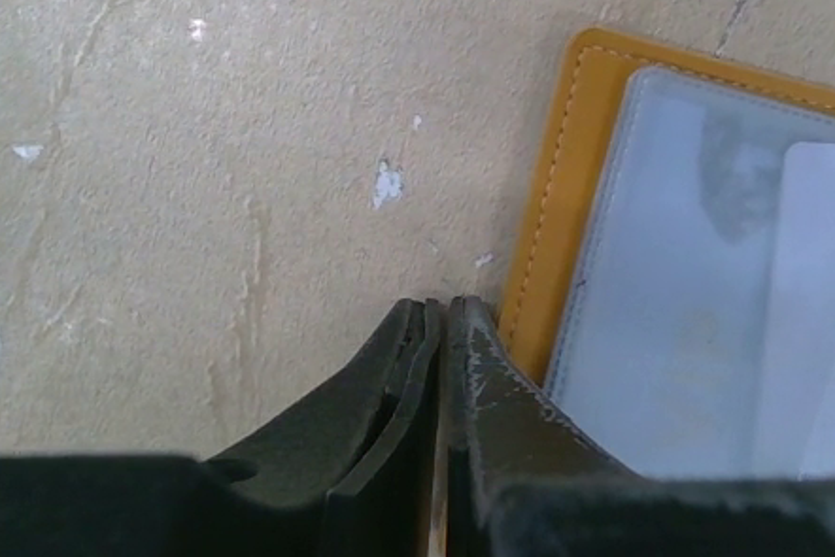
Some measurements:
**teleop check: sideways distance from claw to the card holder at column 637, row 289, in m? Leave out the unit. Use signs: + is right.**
+0.035

